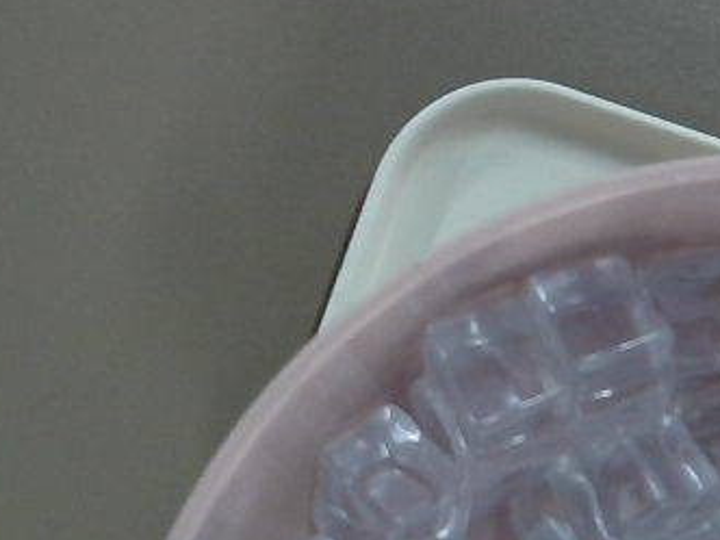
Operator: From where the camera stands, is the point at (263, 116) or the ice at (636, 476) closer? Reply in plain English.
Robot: Out of the point at (263, 116) and the ice at (636, 476), closest to the camera is the ice at (636, 476).
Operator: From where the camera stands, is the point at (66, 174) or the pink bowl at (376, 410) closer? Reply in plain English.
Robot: Out of the point at (66, 174) and the pink bowl at (376, 410), closest to the camera is the pink bowl at (376, 410).
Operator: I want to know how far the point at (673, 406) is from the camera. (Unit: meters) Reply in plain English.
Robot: In this image, the depth of the point at (673, 406) is roughly 0.183 m.
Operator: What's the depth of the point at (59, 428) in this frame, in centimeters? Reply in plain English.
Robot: The distance between the lens and the point at (59, 428) is 25.9 cm.
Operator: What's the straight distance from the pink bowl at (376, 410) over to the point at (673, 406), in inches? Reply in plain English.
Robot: Measured in 3D, the distance from the pink bowl at (376, 410) to the point at (673, 406) is 2.2 in.
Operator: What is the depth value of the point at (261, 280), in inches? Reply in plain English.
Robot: The range from the camera to the point at (261, 280) is 10.0 in.
